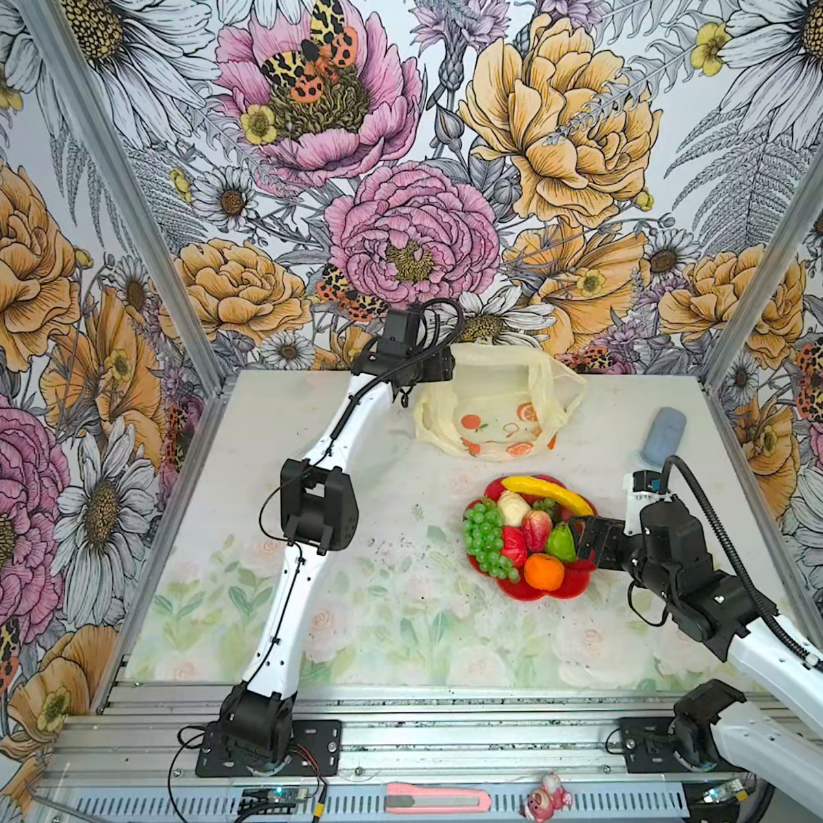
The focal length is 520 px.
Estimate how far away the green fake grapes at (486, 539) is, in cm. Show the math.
Endpoints: (475, 501), (496, 577)
Actual span ≈ 13.4 cm
Apparent span = √((496 − 475)² + (577 − 501)²) = 79 px
Depth = focal length × actual span / apparent span = 520 × 13.4 / 79 = 88.2 cm
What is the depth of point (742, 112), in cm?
84.5
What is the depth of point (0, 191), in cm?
66.6
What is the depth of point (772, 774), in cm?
57.3
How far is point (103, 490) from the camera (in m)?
0.869
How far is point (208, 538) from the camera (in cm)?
97.3
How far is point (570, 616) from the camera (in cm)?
88.6
